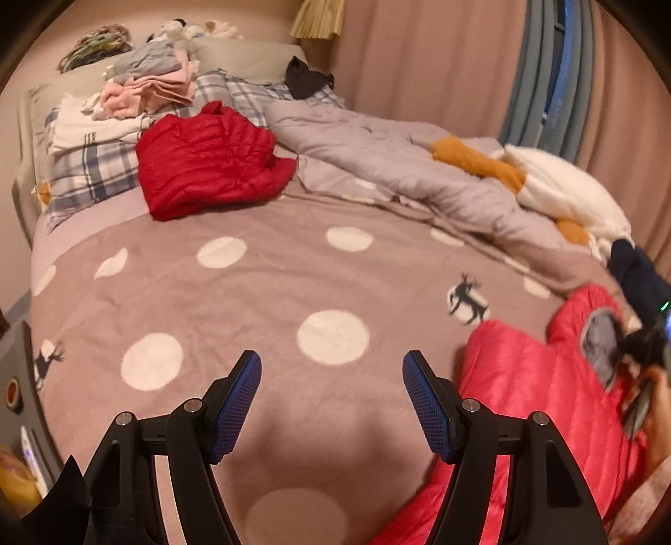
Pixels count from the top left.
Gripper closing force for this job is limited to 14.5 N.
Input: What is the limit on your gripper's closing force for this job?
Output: 14.5 N
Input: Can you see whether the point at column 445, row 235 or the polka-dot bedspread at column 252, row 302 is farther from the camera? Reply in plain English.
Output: The point at column 445, row 235 is the farther one.
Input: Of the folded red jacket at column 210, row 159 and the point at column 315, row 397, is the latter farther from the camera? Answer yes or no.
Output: no
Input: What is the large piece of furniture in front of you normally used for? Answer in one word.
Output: Sleeping
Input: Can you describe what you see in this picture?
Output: Your two gripper fingers are in front of a bed with a brown, white-spotted cover, with red puffy garments, pillows and other clothes lying on it and curtains behind.
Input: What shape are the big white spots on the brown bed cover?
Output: They are round.
